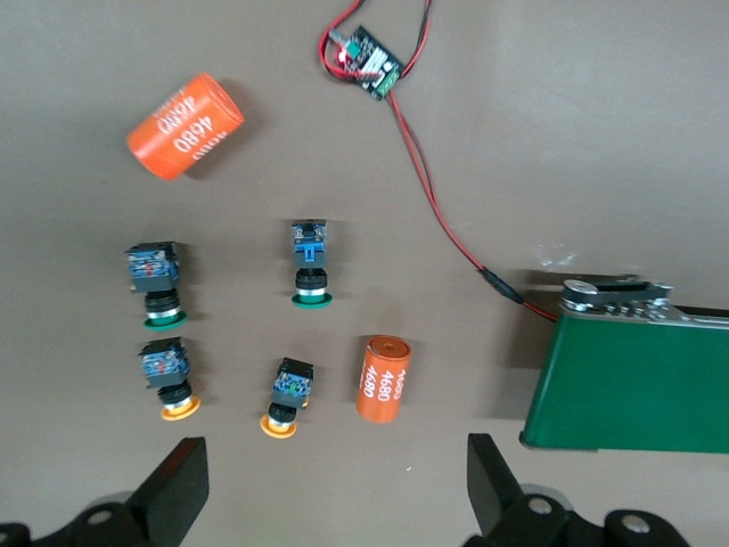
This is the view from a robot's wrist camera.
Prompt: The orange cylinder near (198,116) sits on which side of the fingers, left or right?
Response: Left.

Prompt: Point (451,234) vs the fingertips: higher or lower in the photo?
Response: Higher.

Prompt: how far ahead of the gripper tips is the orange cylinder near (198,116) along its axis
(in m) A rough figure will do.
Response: Around 0.18 m.

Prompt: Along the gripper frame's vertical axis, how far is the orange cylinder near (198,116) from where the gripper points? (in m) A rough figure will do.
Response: 0.17 m up.

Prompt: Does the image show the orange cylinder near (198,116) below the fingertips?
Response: No.

